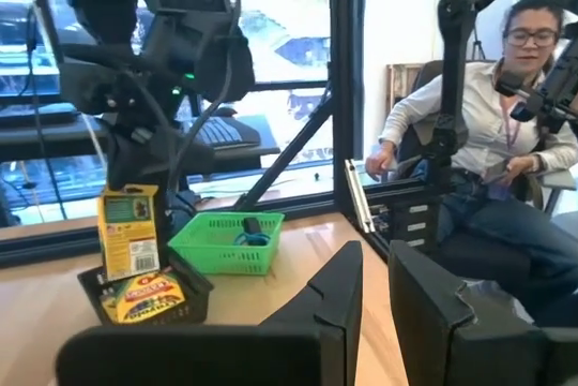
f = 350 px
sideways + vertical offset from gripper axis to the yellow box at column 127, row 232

Aligning the claw with the yellow box at column 127, row 232 in gripper coordinates takes 0.269 metres to the left and 0.127 metres down.

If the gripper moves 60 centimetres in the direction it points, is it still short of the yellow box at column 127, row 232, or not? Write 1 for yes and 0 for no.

0

